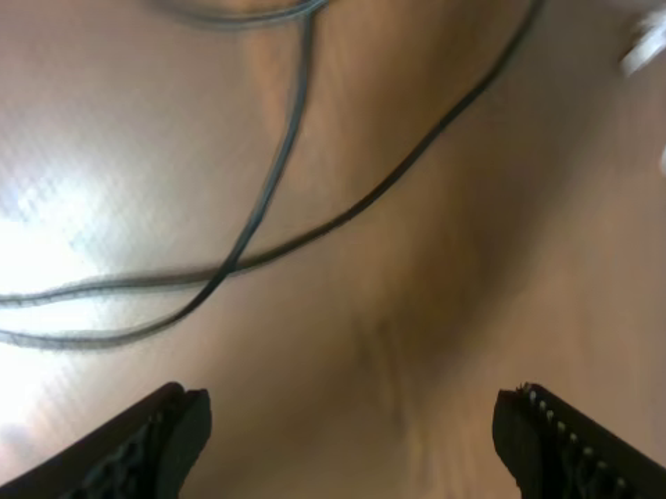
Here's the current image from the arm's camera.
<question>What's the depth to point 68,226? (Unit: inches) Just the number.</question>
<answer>8.7</answer>
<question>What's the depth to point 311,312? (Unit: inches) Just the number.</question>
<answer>10.3</answer>
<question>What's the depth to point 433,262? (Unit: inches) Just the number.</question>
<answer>10.6</answer>
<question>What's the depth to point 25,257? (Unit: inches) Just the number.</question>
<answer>8.7</answer>
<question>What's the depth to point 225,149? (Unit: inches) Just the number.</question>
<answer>8.9</answer>
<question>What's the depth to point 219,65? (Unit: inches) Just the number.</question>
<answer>8.4</answer>
